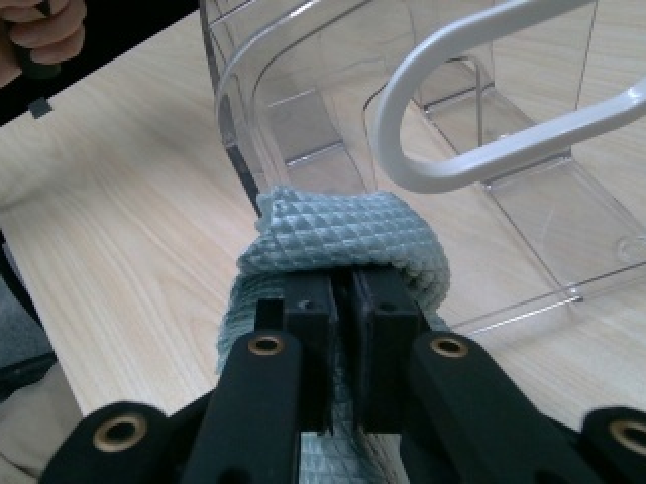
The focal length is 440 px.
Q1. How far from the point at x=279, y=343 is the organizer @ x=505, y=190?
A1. Roughly 19.9 centimeters.

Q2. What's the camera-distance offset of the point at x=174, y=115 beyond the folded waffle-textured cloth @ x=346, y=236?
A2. Roughly 28.0 centimeters.

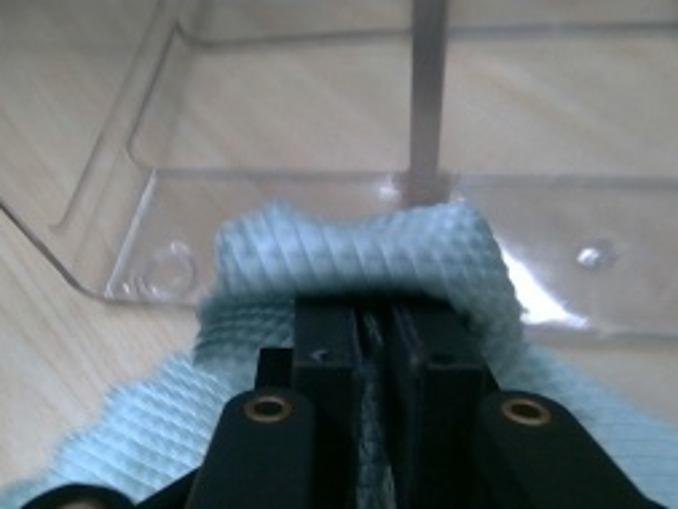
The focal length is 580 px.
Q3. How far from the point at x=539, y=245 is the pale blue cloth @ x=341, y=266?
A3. Roughly 6.6 centimeters.

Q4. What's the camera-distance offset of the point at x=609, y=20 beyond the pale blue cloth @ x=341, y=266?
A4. Roughly 8.9 centimeters.

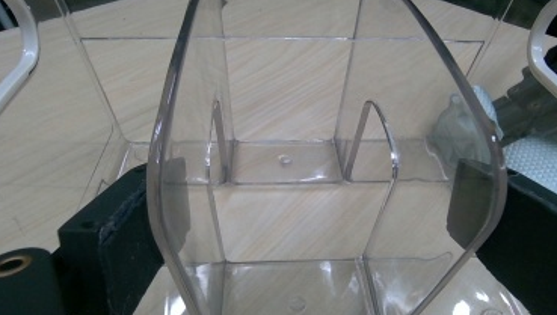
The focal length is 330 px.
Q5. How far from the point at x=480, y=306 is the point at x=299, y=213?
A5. Roughly 11.0 centimeters.

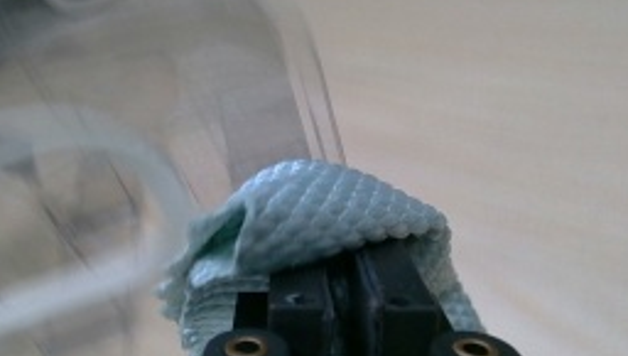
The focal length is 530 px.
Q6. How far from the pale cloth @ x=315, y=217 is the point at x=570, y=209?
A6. Roughly 17.0 centimeters.

